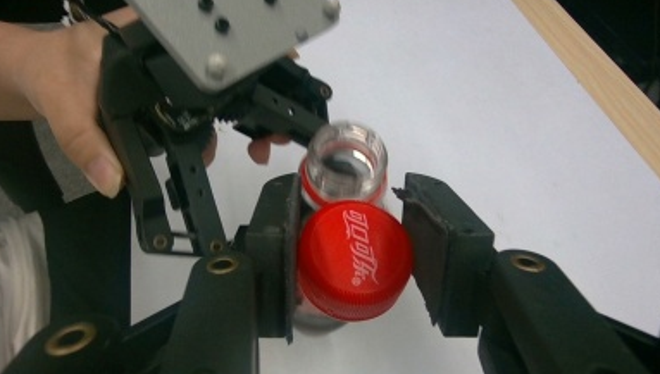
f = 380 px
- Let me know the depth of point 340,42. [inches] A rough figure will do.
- 18 inches
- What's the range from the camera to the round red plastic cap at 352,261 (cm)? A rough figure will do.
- 8 centimeters
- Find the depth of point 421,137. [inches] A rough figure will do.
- 15 inches
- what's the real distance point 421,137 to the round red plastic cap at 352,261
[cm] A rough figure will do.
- 32 centimeters
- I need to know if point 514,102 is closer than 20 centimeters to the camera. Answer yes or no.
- no
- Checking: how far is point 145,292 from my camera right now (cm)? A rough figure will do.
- 28 centimeters
